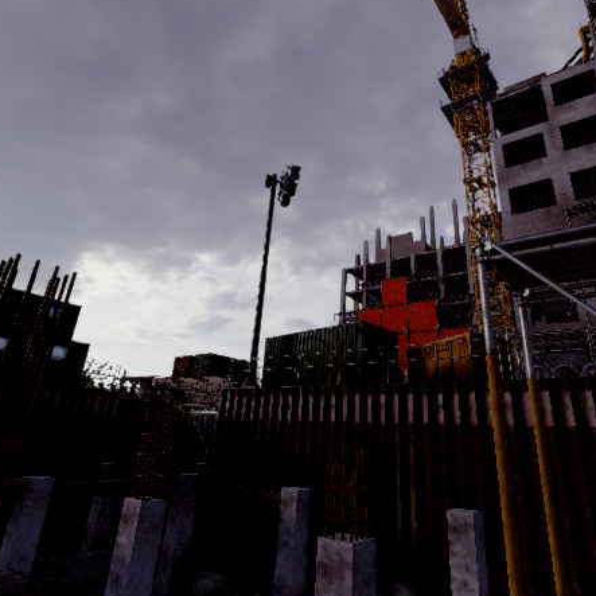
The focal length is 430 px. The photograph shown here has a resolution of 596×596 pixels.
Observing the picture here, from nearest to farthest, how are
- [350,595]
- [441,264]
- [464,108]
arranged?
[350,595] < [464,108] < [441,264]

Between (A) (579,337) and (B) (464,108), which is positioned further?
(B) (464,108)

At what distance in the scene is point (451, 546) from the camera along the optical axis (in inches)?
397

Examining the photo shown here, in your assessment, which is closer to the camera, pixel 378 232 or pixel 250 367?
pixel 250 367

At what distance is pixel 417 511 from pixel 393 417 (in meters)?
2.68

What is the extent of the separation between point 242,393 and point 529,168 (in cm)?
2542

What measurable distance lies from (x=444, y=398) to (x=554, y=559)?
9465 mm

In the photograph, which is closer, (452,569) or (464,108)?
(452,569)

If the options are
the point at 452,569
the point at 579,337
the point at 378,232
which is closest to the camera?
the point at 452,569

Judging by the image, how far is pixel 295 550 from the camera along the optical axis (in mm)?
12670

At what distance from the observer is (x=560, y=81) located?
96.7ft

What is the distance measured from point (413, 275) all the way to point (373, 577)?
54.6 meters

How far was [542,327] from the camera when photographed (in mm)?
26347

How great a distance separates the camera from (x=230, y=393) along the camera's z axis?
19421mm

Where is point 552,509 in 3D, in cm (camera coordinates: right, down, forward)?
(251, 204, 434)

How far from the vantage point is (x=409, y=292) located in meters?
64.6

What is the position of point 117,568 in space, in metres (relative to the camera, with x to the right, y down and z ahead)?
(-3.45, 5.16, 9.28)

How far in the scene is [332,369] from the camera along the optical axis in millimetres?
17867

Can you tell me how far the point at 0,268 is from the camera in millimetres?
3670

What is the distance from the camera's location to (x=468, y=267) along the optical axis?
5531 cm

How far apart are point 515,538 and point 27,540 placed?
13.2m

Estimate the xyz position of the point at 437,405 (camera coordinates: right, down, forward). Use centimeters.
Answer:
(438, 326, 1358)

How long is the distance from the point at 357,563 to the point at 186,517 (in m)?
11.3
